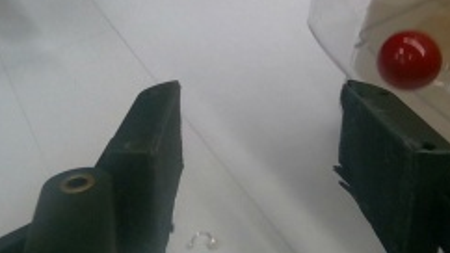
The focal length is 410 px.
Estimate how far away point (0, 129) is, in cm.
27.4
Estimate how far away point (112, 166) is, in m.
0.072
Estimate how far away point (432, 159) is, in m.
0.070
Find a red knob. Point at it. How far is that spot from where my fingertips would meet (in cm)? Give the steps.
Where the fingertips would meet: at (258, 114), depth: about 11.2 cm
Red knob: at (411, 60), depth: about 11.1 cm
Forward = object depth - fingertip depth = 11.1 - 11.2 = -0.1 cm
Right of the fingertips: about 4.2 cm
Down from the fingertips: about -1.5 cm
Total distance = sqrt(forward^2 + right^2 + down^2) = sqrt((-0.1)^2 + 4.2^2 + (-1.5)^2) = 4.5 cm
